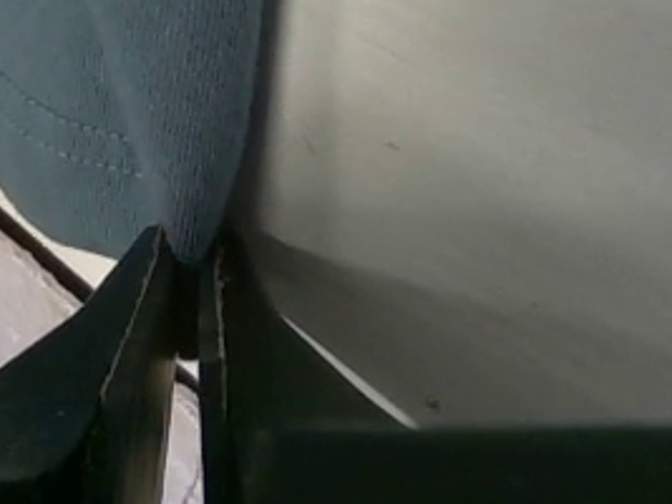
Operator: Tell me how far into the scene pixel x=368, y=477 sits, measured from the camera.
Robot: 3.3 centimeters
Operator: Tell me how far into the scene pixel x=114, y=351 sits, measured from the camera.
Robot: 9.3 centimeters
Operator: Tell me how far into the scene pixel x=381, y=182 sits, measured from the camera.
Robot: 11.7 centimeters
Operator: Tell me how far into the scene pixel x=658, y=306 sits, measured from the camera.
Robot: 9.9 centimeters
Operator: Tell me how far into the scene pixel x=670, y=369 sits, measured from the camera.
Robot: 10.3 centimeters
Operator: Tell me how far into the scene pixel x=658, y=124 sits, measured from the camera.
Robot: 8.8 centimeters
